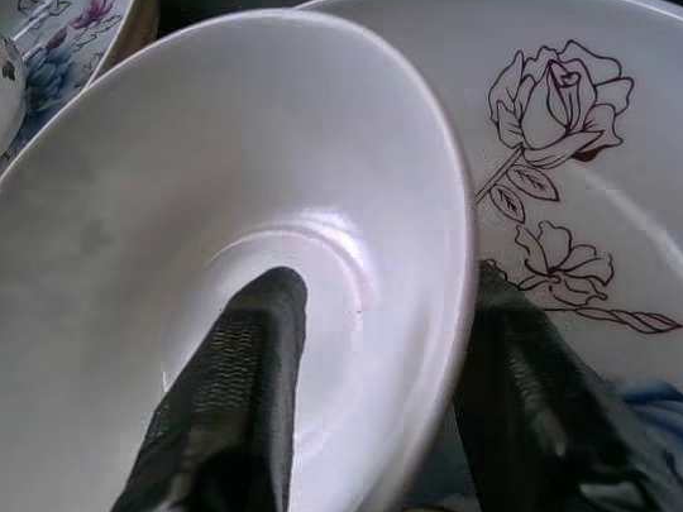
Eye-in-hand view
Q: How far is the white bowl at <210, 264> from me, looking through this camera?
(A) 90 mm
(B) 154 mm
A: B
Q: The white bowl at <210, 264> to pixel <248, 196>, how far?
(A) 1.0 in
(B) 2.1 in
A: A
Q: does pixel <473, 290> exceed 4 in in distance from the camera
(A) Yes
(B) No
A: B
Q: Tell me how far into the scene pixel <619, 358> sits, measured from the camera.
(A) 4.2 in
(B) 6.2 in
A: A
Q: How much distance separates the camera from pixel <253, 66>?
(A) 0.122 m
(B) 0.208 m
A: A
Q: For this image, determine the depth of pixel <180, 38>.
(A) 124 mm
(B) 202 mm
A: A
